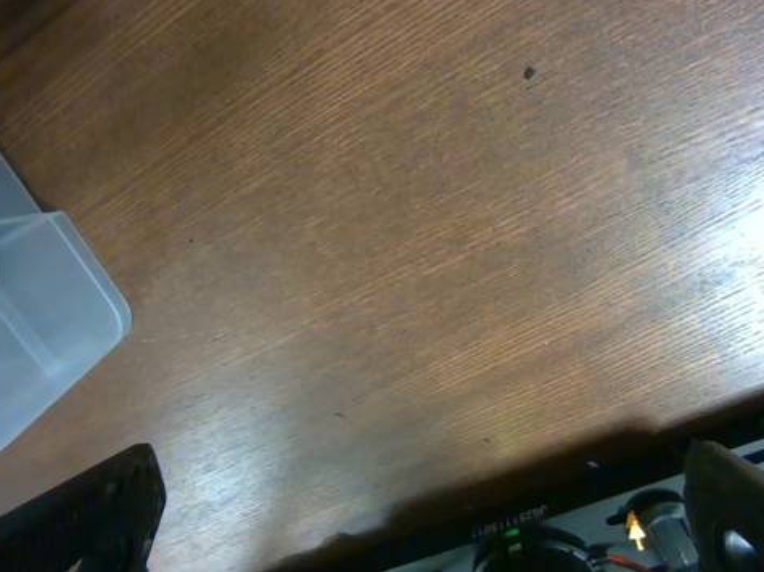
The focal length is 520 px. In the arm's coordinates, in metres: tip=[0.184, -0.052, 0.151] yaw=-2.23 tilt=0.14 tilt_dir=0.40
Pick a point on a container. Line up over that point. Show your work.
Container: at (15, 306)
Spot straight below the gripper: (456, 236)
Gap right in the image ≈ -0.246 m
Gap up in the image ≈ -0.050 m
Image right, in the arm's axes = (cos(yaw), sin(yaw)) = (cos(-2.23), sin(-2.23)) = (-0.612, -0.790)
Image up, in the arm's axes = (-sin(yaw), cos(yaw)) = (0.790, -0.612)
Move = gap right × image right + gap up × image up = -0.246 × (-0.612, -0.790) + (-0.050) × (0.790, -0.612) = (0.111, 0.225) m
New position = tip + move = (0.184, -0.052) + (0.111, 0.225) = (0.295, 0.173) m
Length of the move = √(0.111² + 0.225²) = 0.251 m
Lined up before moving (within 0.02 m)? 0.251 ≥ 0.02, so no
